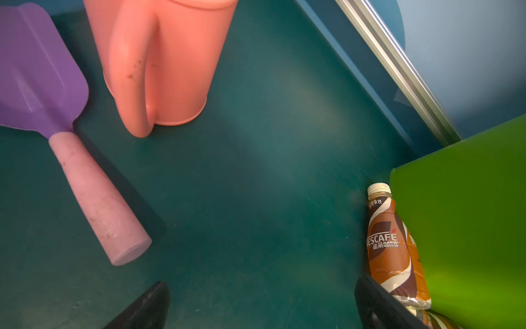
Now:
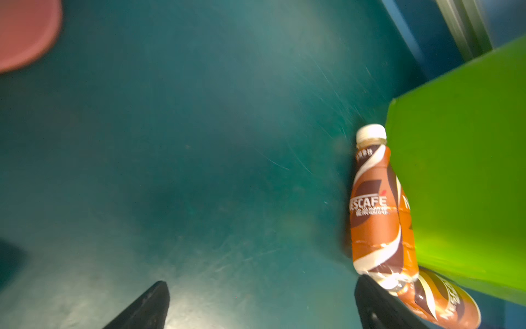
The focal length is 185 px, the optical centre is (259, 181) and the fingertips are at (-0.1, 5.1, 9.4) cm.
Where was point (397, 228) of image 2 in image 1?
[408, 259]
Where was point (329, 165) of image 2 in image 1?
[348, 210]
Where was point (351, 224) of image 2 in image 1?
[369, 258]
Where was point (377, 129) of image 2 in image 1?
[384, 185]
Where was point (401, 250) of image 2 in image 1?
[413, 277]
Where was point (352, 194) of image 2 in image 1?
[368, 234]
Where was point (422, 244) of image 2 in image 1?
[432, 281]
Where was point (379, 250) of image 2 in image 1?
[395, 276]
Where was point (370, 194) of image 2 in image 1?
[383, 232]
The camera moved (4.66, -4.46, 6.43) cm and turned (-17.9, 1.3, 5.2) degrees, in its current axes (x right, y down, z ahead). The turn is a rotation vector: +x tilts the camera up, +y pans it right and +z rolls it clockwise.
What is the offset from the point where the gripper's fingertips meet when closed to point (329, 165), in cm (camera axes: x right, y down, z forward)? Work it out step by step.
Same point in image 1: (348, 210)
Lens distortion: small, but non-square pixels can throw off triangulation
Estimated depth: about 22.1 cm
Right of the camera = (x - centre x) * depth / focal length = (329 - 259) * 22.1 / 185 = 8.4 cm
Down from the camera = (y - centre y) * depth / focal length = (165 - 181) * 22.1 / 185 = -1.9 cm
From the fingertips = (right, down, depth) - fingertips = (8.4, -1.9, 22.1) - (-0.1, 5.1, 9.4) = (8.5, -7.0, 12.7) cm
Would closing now pinch that exact spot? no
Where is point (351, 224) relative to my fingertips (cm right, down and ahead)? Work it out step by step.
Same point in image 1: (369, 258)
Lens distortion: small, but non-square pixels can throw off triangulation
Estimated depth: about 20.8 cm
Right of the camera: about 10.4 cm
Down from the camera: about 4.5 cm
From the fingertips = (right, down, depth) - fingertips = (10.4, 4.5, 20.8) - (-0.1, 5.1, 9.4) = (10.5, -0.6, 11.4) cm
Would closing now pinch that exact spot? no
